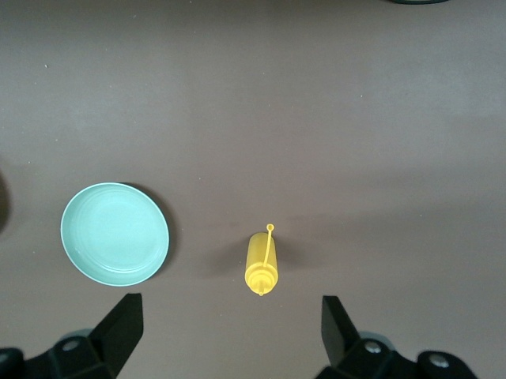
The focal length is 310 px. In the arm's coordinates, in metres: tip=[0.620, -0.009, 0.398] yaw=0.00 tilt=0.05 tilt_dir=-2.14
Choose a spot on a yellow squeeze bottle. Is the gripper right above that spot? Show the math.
Yellow squeeze bottle: at (261, 275)
Going straight down, the gripper lands at: (252, 189)
Error right in the image ≈ 0.014 m
Error up in the image ≈ -0.101 m
Image right, in the arm's axes = (cos(yaw), sin(yaw)) = (cos(0.00), sin(0.00)) = (1.000, 0.000)
Image up, in the arm's axes = (-sin(yaw), cos(yaw)) = (0.000, 1.000)
Move = error right * image right + error up * image up = 0.014 * (1.000, 0.000) + (-0.101) * (0.000, 1.000) = (0.014, -0.101) m
Goal = tip + move = (0.620, -0.009) + (0.014, -0.101) = (0.634, -0.110) m
Distance to move = sqrt(0.014^2 + (-0.101)^2) = 0.102 m
Lined up (within 0.02 m)? 0.102 >= 0.02, so no
